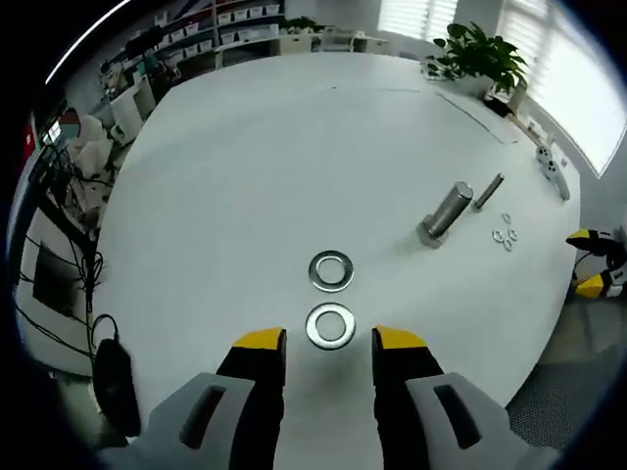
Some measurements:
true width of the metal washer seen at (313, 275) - 36 mm.
